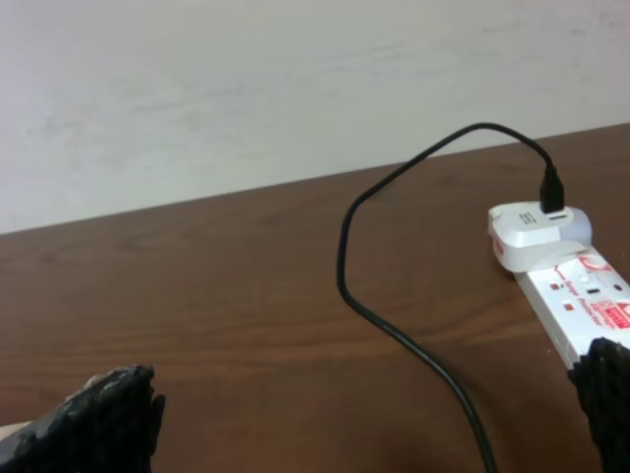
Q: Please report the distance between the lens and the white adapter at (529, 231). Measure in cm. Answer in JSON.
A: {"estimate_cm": 31.3}
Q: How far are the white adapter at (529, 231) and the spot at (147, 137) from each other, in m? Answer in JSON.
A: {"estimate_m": 0.511}
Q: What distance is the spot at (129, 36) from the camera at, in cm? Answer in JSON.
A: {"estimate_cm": 54.9}
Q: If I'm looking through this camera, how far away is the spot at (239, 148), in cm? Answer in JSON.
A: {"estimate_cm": 61.2}
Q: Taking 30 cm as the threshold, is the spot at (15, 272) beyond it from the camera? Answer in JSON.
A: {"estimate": true}
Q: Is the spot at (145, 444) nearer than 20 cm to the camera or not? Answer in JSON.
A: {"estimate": true}
